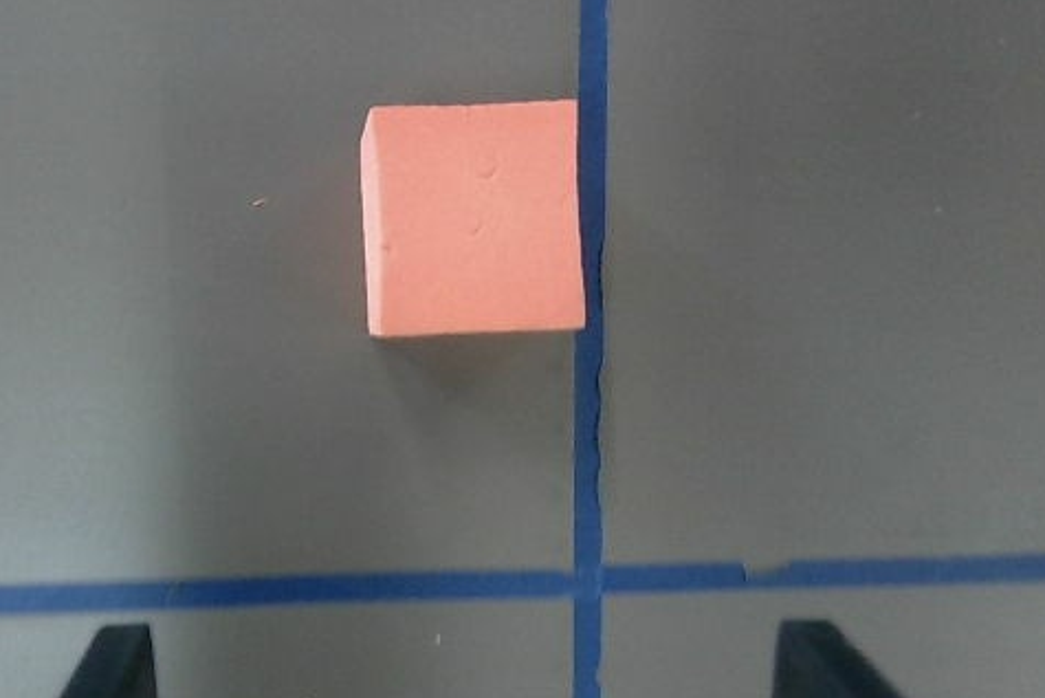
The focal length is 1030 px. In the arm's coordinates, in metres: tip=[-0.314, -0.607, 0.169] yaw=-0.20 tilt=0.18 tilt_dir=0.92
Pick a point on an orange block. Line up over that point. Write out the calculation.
Orange block: at (465, 183)
Going straight down, the gripper lands at: (390, 491)
Error right in the image ≈ 0.018 m
Error up in the image ≈ 0.094 m
Image right, in the arm's axes = (cos(yaw), sin(yaw)) = (cos(-0.20), sin(-0.20)) = (0.980, -0.199)
Image up, in the arm's axes = (-sin(yaw), cos(yaw)) = (0.199, 0.980)
Move = error right × image right + error up × image up = 0.018 × (0.980, -0.199) + 0.094 × (0.199, 0.980) = (0.036, 0.089) m
Target = tip + move = (-0.314, -0.607) + (0.036, 0.089) = (-0.278, -0.518) m
Length of the move = √(0.036² + 0.089²) = 0.096 m
Lined up already (within 0.02 m)? 0.096 ≥ 0.02, so no
